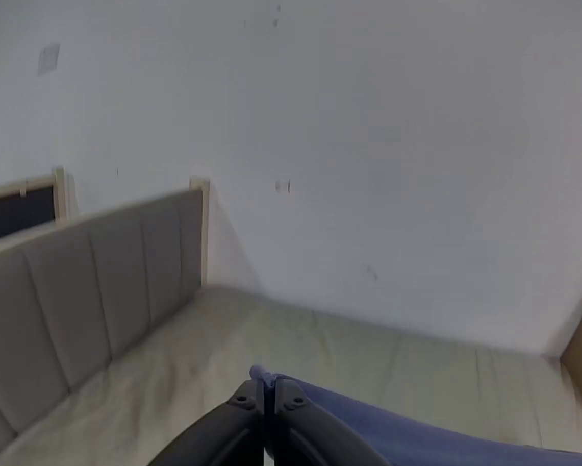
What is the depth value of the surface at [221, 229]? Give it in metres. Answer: Close to 0.991 m.
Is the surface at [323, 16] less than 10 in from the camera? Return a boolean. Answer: False
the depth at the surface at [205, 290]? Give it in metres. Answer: It's roughly 0.992 m from the lens.
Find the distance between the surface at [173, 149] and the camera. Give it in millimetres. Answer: It's 959 mm away.
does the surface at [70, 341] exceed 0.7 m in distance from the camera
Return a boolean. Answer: False
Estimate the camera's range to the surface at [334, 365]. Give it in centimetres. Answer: Roughly 69.2 cm.
